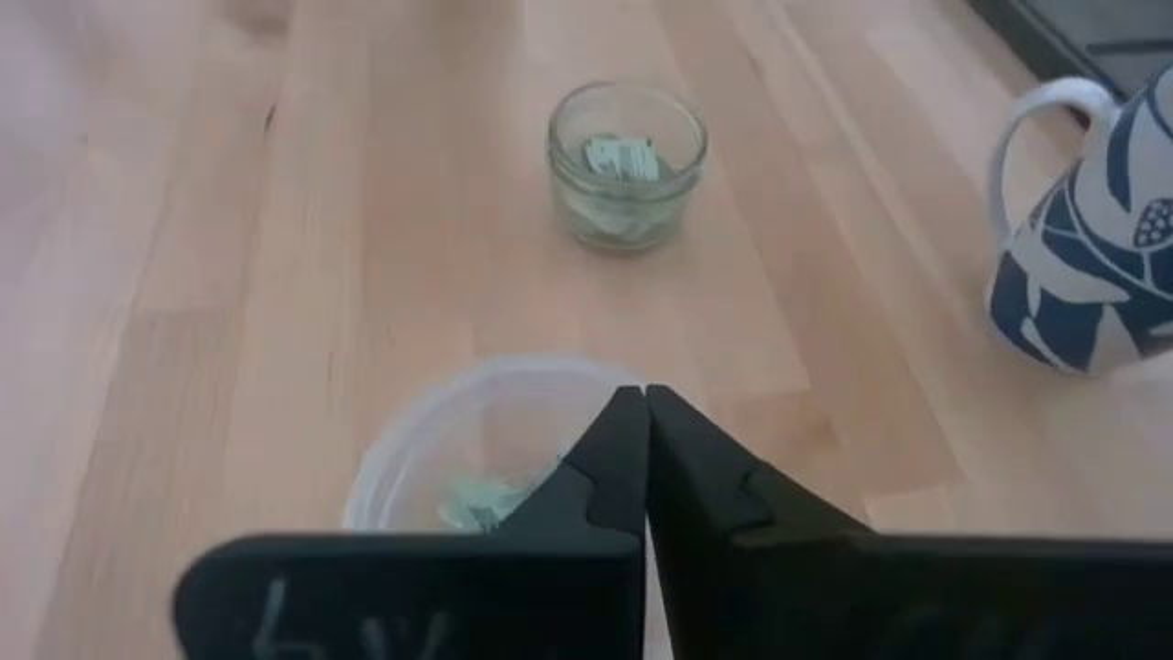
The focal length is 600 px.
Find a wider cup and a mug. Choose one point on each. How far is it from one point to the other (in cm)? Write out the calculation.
Wider cup: at (396, 457), depth ~ 18.4 cm
Mug: at (1091, 248), depth ~ 22.1 cm
Difference in the image plane ~ 25.7 cm
Depth difference = 22.1 - 18.4 = 3.7 cm
Total distance = sqrt(difference in the image plane**2 + depth difference**2) = sqrt(25.7**2 + 3.7**2) = 26.0 cm
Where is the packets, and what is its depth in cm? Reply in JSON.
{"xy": [620, 156], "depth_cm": 27.3}
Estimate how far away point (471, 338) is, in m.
0.26
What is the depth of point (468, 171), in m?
0.31
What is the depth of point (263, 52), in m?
0.35
